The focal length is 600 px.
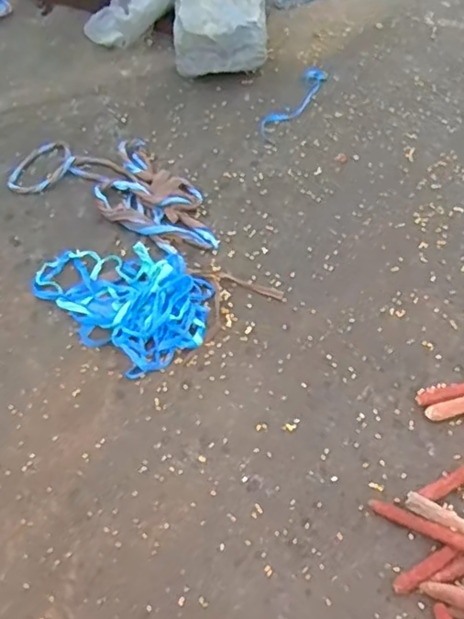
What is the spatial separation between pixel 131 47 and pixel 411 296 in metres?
1.48

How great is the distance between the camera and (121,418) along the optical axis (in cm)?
145.2

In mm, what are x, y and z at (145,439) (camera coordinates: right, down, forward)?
(-204, 306, 1415)

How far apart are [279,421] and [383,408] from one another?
0.24 metres

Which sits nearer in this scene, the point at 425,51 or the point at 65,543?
the point at 65,543

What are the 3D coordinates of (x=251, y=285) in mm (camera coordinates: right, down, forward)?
(53, -64, 1616)

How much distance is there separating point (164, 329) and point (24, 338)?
1.257 ft

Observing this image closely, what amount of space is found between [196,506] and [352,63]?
5.211ft

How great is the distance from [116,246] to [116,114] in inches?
23.99

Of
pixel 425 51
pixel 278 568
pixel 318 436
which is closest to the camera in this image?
pixel 278 568

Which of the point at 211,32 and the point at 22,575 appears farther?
the point at 211,32

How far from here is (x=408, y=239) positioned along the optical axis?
165.1cm

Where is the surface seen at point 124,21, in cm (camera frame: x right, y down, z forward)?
(-40.1, -107.1, 221.7)

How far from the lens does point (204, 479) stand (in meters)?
1.35

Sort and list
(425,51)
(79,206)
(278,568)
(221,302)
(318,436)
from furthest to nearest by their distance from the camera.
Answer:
(425,51) → (79,206) → (221,302) → (318,436) → (278,568)

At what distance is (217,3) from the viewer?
199.1 centimetres

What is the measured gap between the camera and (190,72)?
6.631ft

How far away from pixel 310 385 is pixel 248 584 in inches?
18.01

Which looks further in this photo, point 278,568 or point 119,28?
point 119,28

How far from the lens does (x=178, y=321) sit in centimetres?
153.1

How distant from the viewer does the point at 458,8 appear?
2240 millimetres

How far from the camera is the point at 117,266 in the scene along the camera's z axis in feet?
5.49

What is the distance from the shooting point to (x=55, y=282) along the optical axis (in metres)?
1.68
